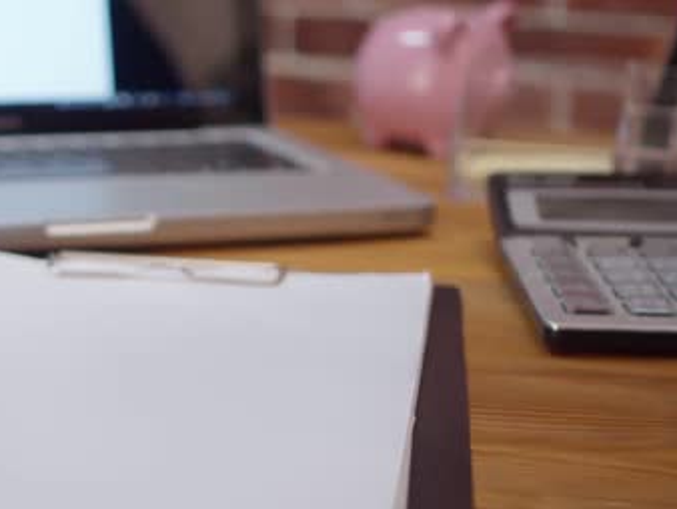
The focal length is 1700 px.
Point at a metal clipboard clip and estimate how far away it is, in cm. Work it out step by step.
Pixel: (167, 269)
Edges: (51, 261), (285, 275)
Size in pixels = sqrt((285 - 51)^2 + (275 - 261)^2) = 234 px
Physical size: about 10.0 cm
Distance = focal length * physical size / size in pixels = 1700 * 10.0 / 234 = 72.6 cm
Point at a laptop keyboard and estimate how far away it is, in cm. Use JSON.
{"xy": [9, 165], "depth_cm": 85.4}
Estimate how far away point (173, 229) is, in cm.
77.6
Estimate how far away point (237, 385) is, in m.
0.637
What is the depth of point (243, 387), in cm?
63.6
